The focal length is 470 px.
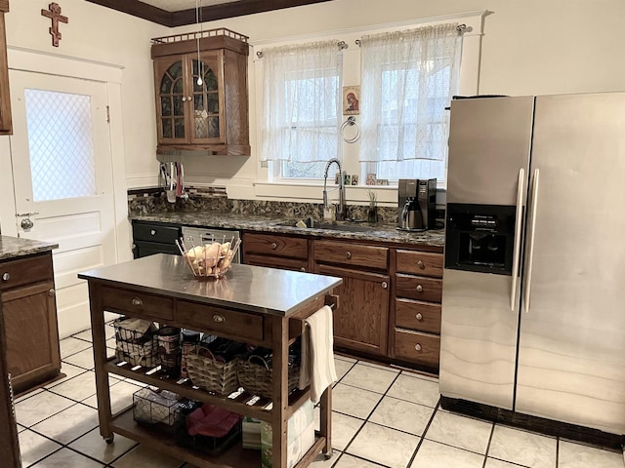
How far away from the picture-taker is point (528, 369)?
250 centimetres

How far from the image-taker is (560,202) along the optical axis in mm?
2326

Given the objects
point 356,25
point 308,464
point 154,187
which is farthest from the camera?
point 154,187

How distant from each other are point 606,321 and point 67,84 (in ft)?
13.0

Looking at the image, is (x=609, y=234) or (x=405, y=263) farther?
(x=405, y=263)

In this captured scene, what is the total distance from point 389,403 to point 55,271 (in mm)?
2756

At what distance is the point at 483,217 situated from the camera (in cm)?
250

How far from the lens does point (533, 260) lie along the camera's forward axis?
2412 mm

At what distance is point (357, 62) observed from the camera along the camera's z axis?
3711 mm

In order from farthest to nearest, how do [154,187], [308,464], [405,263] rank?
[154,187] > [405,263] > [308,464]

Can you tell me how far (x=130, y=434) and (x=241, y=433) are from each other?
545mm

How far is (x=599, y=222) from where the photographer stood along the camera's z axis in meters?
2.27

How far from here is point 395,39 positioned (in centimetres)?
352

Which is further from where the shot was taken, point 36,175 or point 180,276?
point 36,175

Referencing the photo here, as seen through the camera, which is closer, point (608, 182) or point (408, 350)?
point (608, 182)

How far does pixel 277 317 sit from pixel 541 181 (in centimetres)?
149

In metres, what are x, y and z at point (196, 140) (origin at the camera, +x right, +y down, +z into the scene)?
(-1.02, -0.83, 4.19)

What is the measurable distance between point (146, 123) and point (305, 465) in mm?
3467

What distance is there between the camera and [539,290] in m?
2.42

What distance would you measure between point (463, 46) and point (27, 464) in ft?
11.8

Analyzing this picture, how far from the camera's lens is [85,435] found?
8.21ft

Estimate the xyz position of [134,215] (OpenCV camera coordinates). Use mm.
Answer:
(-1639, -166, 4355)

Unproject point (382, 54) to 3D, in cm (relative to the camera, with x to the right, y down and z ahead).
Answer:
(53, -136, 357)
